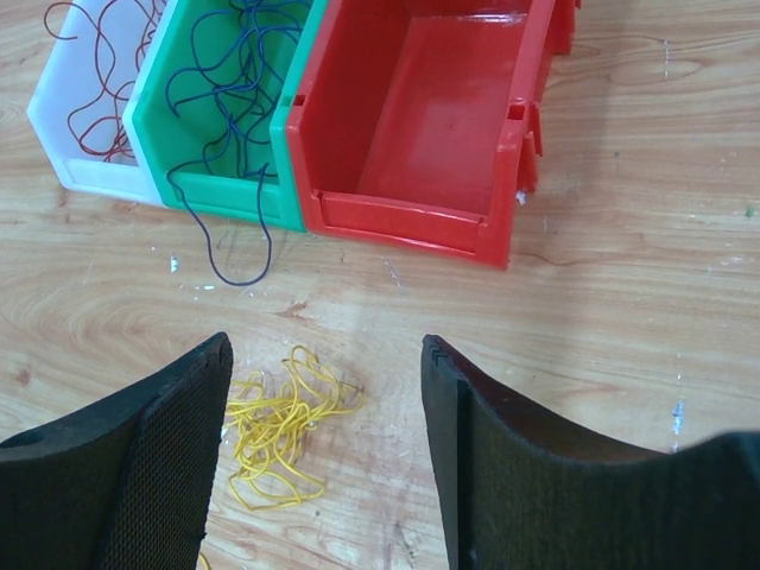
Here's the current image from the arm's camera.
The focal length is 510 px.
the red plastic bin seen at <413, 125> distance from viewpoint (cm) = 32.7
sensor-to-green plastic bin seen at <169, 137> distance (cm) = 34.1
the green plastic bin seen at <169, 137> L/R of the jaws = left
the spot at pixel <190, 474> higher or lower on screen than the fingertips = lower
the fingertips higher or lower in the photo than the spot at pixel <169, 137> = lower
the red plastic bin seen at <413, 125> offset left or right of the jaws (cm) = 4.7 to the right
